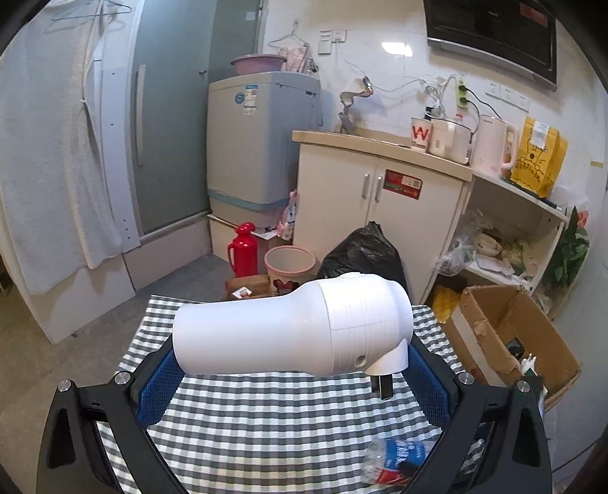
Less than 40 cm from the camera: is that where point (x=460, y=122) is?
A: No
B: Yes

A

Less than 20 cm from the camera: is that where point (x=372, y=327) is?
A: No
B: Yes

B

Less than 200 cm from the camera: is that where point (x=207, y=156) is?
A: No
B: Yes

B

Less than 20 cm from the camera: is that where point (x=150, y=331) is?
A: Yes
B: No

B

